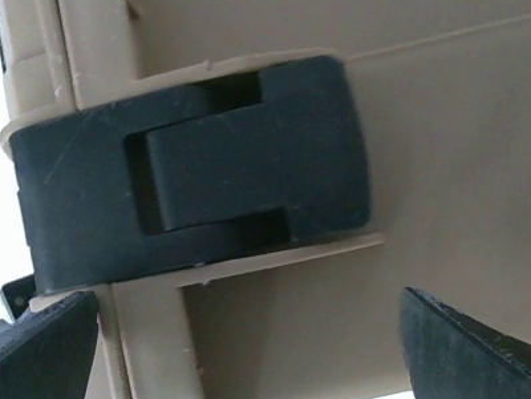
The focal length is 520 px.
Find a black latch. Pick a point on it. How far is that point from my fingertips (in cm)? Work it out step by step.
Where the fingertips would meet: at (241, 292), depth ≈ 14.9 cm
Black latch: at (238, 165), depth ≈ 13.5 cm
Forward = object depth - fingertip depth = 13.5 - 14.9 = -1.4 cm
Right of the fingertips ≈ -0.1 cm
Down from the fingertips ≈ -3.4 cm
Total distance = √(forward² + right² + down²) = √((-1.4)² + (-0.1)² + (-3.4)²) = 3.7 cm
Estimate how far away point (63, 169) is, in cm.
14.0
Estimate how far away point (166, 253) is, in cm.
13.7
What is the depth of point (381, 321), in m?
0.154
